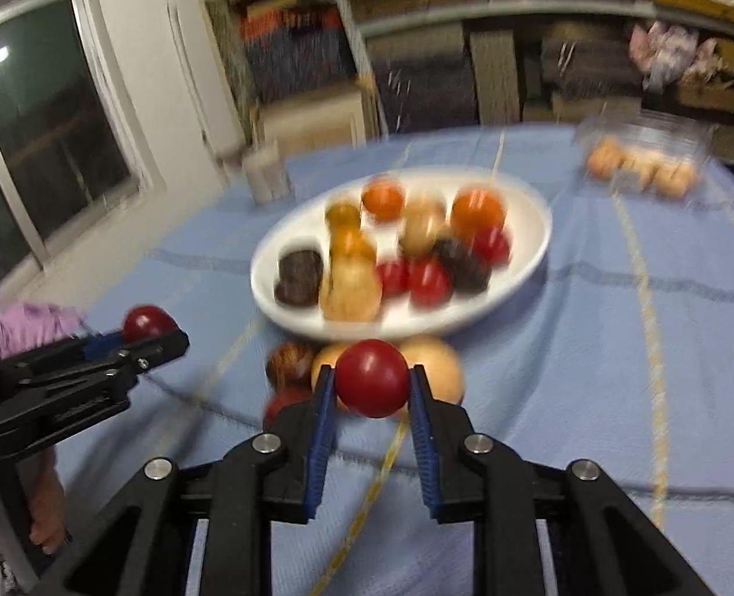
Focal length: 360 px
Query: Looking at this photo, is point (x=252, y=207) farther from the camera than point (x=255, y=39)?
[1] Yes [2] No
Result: 2
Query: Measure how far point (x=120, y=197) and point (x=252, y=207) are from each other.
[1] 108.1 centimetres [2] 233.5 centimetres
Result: 1
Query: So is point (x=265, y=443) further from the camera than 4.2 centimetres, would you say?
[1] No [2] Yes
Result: 2
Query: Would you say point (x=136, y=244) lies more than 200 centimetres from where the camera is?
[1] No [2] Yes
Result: 1
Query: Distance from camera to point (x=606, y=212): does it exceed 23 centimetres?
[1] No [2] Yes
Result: 2
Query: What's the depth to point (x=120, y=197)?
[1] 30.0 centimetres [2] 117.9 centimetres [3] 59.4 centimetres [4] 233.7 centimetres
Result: 2
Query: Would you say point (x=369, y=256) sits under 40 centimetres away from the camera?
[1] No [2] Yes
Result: 2
